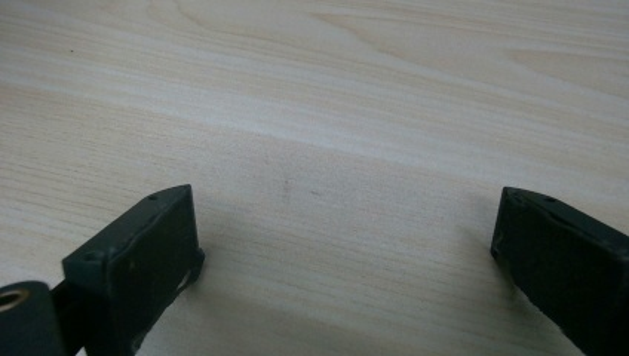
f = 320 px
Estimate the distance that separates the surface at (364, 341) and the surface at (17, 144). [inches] ~5.4 inches
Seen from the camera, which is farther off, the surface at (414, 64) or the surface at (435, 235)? The more distant is the surface at (414, 64).
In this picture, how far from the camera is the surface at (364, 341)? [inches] Estimated at 3.4 inches.
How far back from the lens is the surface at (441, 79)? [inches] I'd say 5.1 inches.
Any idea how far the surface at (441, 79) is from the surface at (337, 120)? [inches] About 1.9 inches, straight-line.
